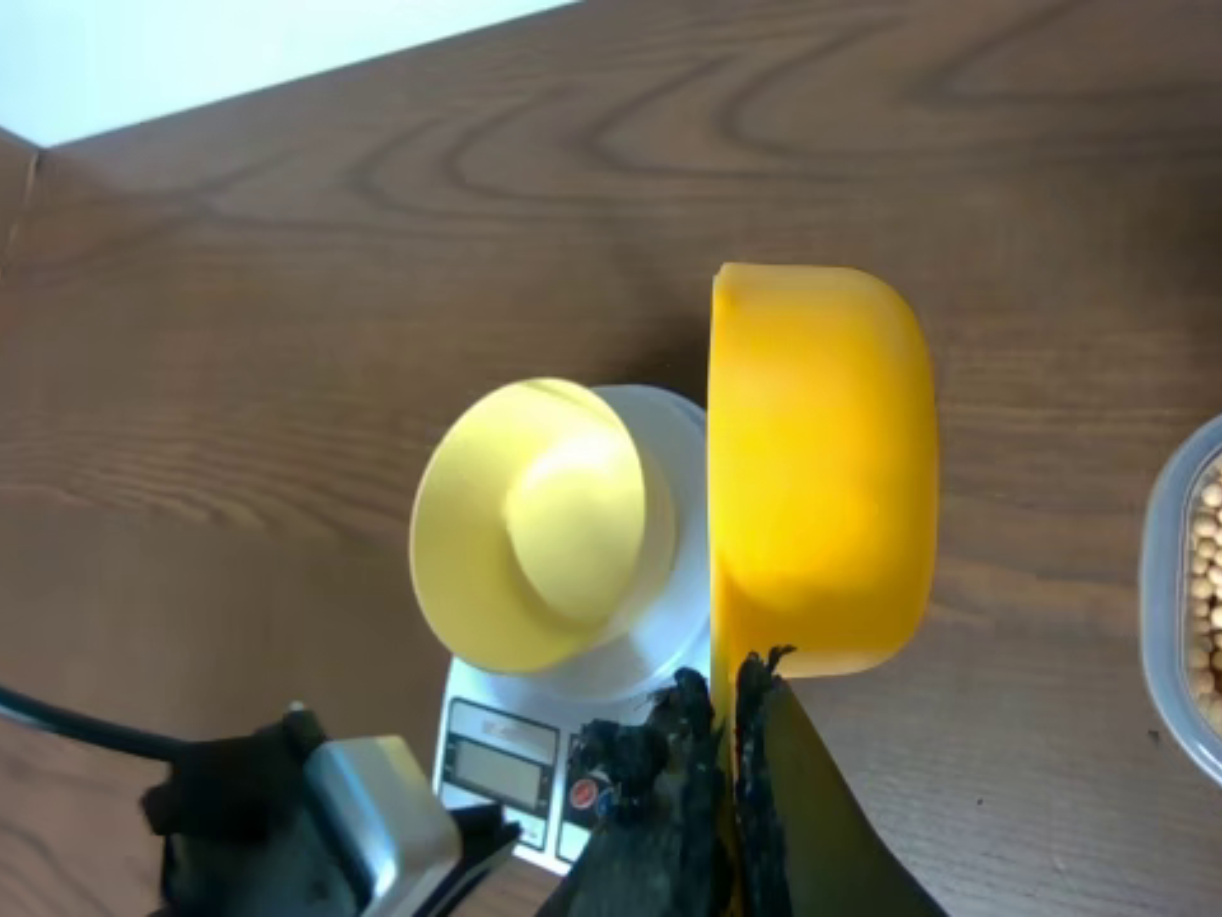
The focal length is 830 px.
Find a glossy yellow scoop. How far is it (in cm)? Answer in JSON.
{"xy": [821, 434], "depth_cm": 10.2}
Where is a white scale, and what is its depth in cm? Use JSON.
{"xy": [515, 717], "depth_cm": 38.6}
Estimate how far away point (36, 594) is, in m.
0.643
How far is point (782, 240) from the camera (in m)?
0.405
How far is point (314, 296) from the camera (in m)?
0.567
